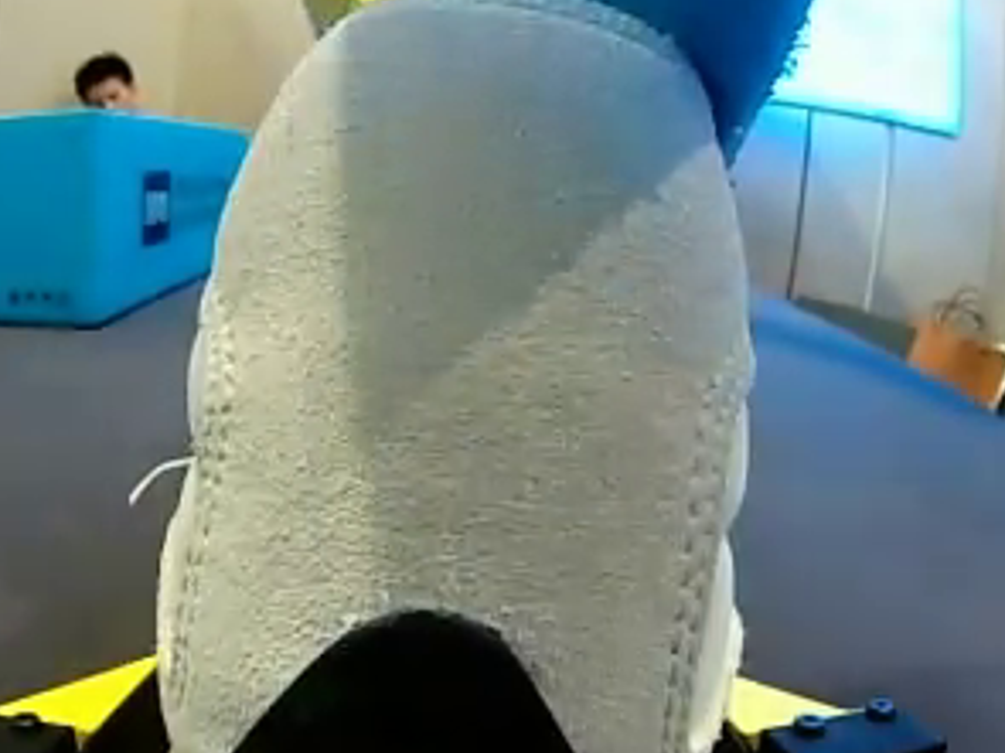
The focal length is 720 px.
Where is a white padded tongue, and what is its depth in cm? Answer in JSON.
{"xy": [478, 362], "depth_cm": 7.0}
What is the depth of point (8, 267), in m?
0.418
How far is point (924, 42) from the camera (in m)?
1.403
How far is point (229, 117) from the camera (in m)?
2.446
